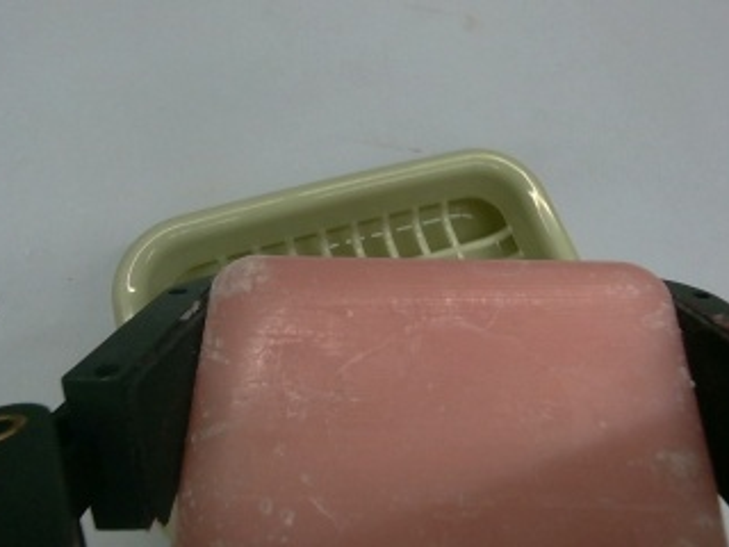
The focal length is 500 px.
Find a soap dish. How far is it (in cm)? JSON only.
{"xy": [452, 206], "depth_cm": 15.6}
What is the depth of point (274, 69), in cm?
19.2
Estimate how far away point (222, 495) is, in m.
0.062
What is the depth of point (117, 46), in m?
0.188
